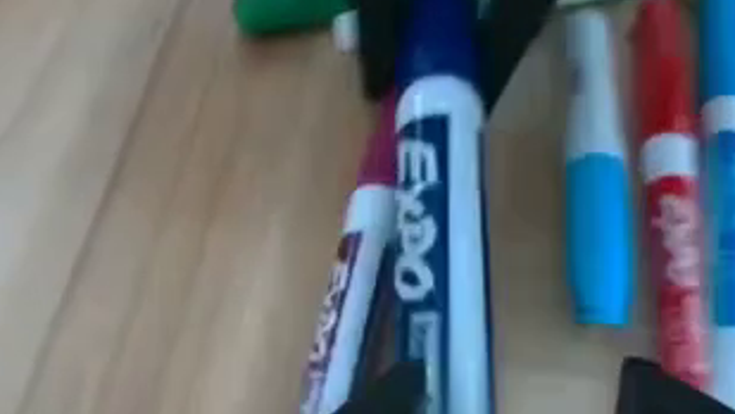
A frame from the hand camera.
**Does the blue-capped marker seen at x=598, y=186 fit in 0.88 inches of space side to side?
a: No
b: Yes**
b: Yes

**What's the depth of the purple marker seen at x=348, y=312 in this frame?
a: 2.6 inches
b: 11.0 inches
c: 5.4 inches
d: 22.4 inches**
c: 5.4 inches

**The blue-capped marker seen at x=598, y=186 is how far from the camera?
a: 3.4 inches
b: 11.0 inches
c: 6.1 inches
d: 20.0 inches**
c: 6.1 inches

